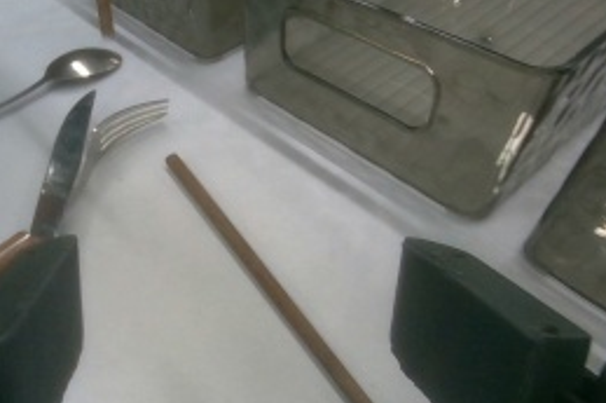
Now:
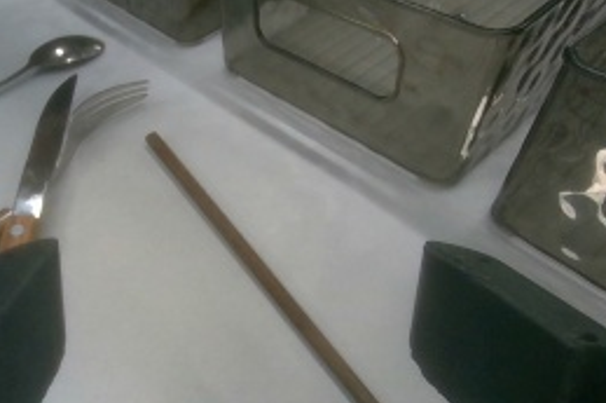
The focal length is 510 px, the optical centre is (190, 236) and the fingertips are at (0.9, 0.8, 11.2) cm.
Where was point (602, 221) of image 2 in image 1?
out of view
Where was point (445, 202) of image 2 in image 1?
[475, 236]
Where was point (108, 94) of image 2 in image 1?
[128, 113]
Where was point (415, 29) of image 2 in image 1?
[453, 62]
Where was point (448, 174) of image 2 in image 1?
[478, 207]
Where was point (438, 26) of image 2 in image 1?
[478, 61]
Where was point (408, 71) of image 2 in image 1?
[443, 103]
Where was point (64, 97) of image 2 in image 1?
[82, 113]
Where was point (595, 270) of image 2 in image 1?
out of view
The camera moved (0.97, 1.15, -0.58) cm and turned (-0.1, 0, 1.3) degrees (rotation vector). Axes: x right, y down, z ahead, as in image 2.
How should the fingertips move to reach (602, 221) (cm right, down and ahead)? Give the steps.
Match in image 1: out of view, so can't triangulate
Depth: about 17.1 cm
Right of the camera: about 14.0 cm
Down from the camera: about -0.5 cm
Offset = (right, down, depth) - fingertips = (14.0, -0.5, 17.1) - (0.9, 0.8, 11.2) = (13.1, -1.3, 5.9) cm
Is that point where the fingertips would close? no
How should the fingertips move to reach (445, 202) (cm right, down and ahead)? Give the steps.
Match in image 1: (475, 236)
Lens distortion: small
Corrected for the turn = (475, 236) rotated by (0.1, 0, -1.3) degrees = (475, 229)
Shift in x = 475 - 445 = 30 px
Pixels from centre = 475 - 190 = 285 px
Depth = (focal length * move right - pixels from centre * move ahead) / shift = (510 * 0.97 - 285 * (-0.58)) / 30 = (494.7 - (-165.3)) / 30 = 660 / 30 = 22.0 cm
Right of the camera = (x - centre x) * depth / focal length = (445 - 190) * 22.0 / 510 = 11.0 cm
Down from the camera = (y - centre y) * depth / focal length = (202 - 236) * 22.0 / 510 = -1.5 cm
Offset = (right, down, depth) - fingertips = (11.0, -1.5, 22.0) - (0.9, 0.8, 11.2) = (10.1, -2.3, 10.8) cm
Is that point where the fingertips would close? no
